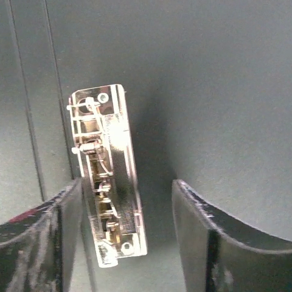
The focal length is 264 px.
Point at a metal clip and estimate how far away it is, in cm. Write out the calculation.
Location: (107, 176)
Edge pixels: (93, 87), (118, 258)
Size in pixels = sqrt((118 - 93)^2 + (258 - 87)^2) = 173 px
True size ≈ 9.7 cm
Distance = focal length * true size / size in pixels = 264 * 9.7 / 173 = 14.8 cm
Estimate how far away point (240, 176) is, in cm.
14.8
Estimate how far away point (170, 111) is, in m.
0.14
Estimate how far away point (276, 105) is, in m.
0.14
